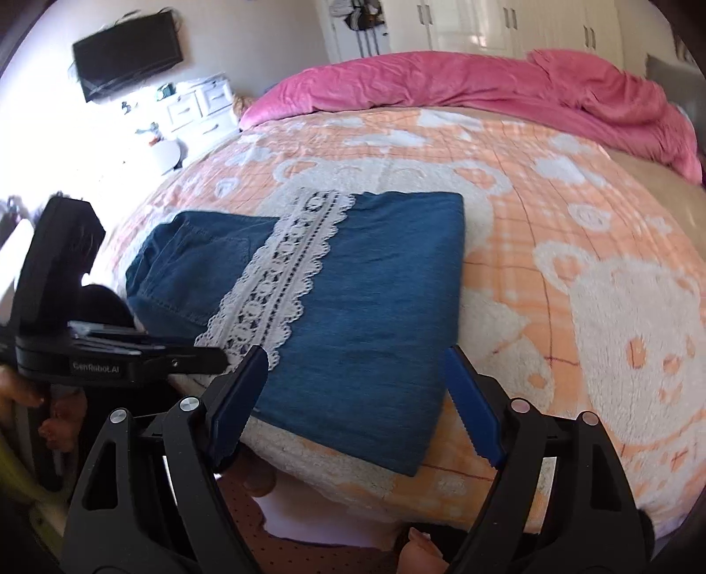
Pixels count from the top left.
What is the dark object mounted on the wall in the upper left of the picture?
It is a flat-screen television.
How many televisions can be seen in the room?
There is one television.
how far away is the dresser seen at (x=199, y=111) from the camera in this shot
About 48.3 inches.
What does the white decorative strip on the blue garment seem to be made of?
It seems to be made of lace.
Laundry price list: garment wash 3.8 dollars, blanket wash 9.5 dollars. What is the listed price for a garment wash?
A garment wash is listed at 3.8 dollars.
